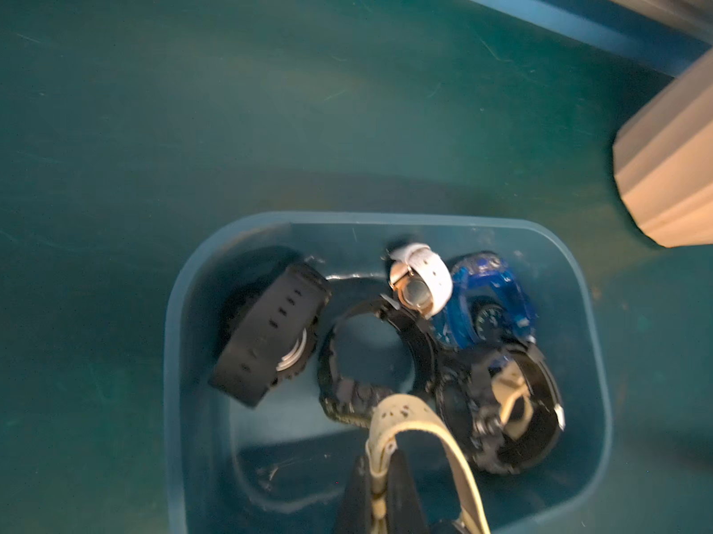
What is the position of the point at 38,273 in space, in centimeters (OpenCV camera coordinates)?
(-17.0, 0.3, 17.3)

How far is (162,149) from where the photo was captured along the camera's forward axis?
7.95 inches

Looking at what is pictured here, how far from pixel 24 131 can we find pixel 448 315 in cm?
27.1

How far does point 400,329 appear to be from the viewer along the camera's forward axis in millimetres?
202

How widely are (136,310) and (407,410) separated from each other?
6.60 inches

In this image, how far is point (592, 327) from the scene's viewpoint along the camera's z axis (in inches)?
7.15

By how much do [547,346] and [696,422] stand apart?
25.5 centimetres

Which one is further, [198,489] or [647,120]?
[647,120]

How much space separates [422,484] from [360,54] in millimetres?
314

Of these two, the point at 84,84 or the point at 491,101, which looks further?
the point at 491,101

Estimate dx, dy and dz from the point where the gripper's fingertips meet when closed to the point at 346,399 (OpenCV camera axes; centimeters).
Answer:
(-1.2, 1.0, 6.1)

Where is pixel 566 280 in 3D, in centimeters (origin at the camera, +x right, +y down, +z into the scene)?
(14.3, 0.9, 19.1)

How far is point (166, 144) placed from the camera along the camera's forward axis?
204 millimetres

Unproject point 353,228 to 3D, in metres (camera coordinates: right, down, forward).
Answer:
(-0.001, -0.019, 0.160)

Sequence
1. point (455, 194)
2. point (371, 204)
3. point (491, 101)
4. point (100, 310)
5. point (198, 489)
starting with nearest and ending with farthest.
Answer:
point (198, 489)
point (100, 310)
point (371, 204)
point (455, 194)
point (491, 101)

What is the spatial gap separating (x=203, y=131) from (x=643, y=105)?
497mm

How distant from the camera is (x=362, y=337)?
8.06 inches

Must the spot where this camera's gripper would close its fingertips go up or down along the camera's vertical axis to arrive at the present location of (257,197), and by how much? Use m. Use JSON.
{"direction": "up", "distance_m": 0.098}

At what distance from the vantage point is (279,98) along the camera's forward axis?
231 millimetres

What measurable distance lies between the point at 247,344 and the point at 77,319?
4.45 inches

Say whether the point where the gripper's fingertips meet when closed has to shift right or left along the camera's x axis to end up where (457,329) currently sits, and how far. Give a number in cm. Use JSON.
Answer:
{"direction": "right", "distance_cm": 6.3}

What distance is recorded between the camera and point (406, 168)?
9.75 inches

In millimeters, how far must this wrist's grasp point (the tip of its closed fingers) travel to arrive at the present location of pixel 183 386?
84

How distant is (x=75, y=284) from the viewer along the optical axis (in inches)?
6.92

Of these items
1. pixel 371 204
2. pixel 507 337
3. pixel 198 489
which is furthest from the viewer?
pixel 371 204

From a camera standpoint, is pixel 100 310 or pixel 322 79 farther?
pixel 322 79

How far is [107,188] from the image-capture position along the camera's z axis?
190 mm
